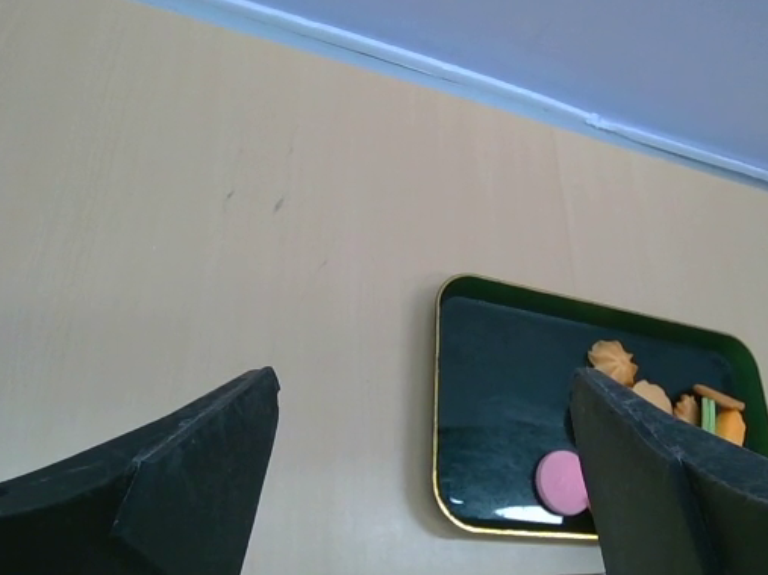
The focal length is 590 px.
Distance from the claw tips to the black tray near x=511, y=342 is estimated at 31.0cm.
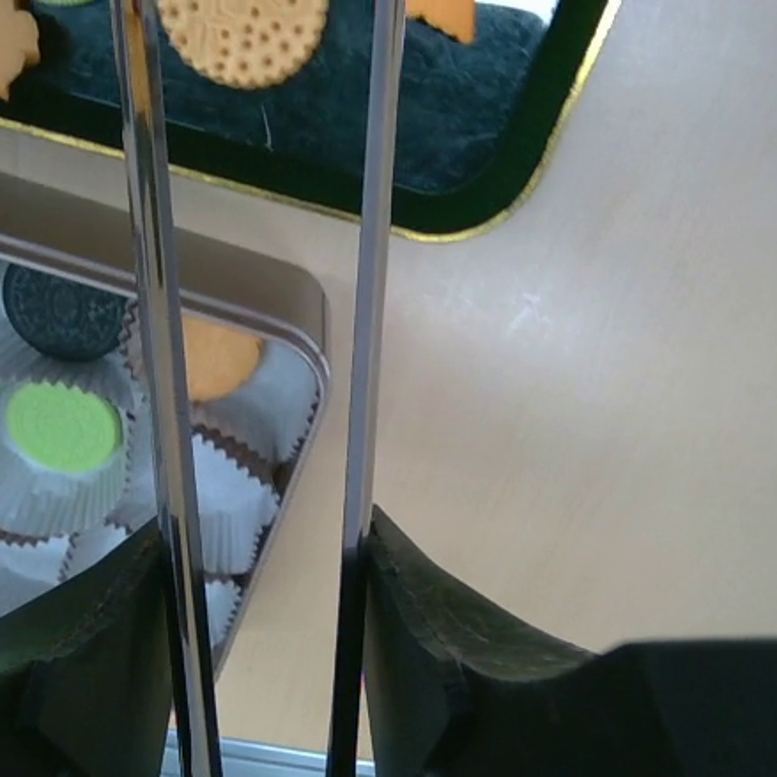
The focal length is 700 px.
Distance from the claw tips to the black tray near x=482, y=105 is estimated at 15.1cm.
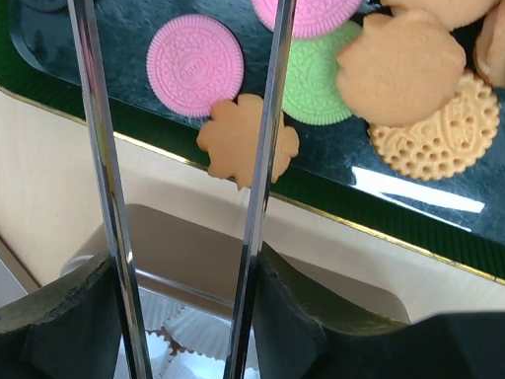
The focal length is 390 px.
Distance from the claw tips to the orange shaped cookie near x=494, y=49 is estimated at 12.7cm.
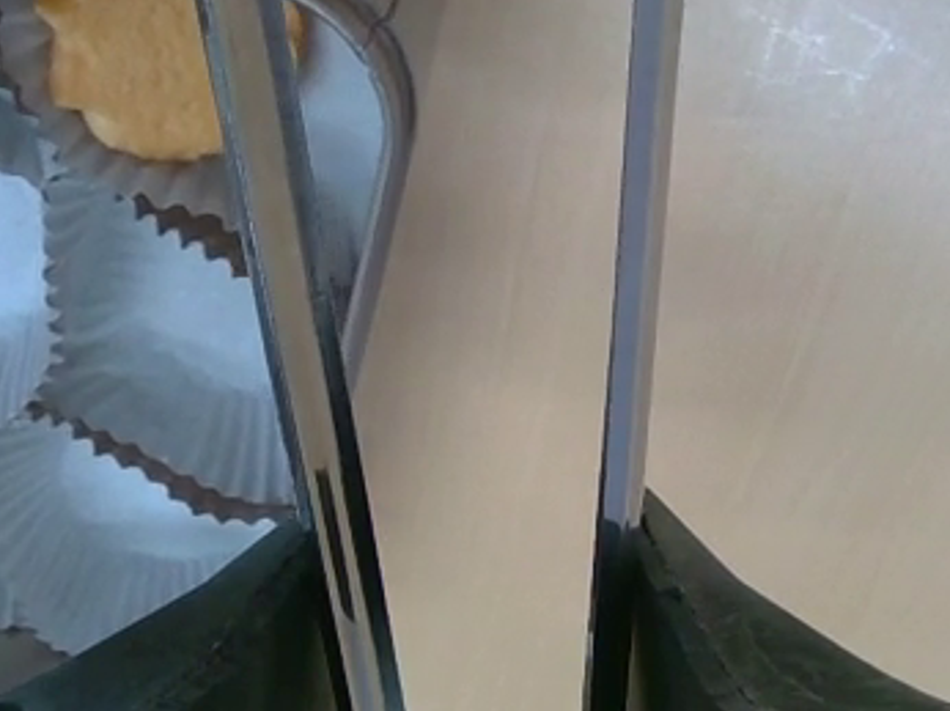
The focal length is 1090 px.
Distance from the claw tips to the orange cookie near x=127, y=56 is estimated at 9.6cm.
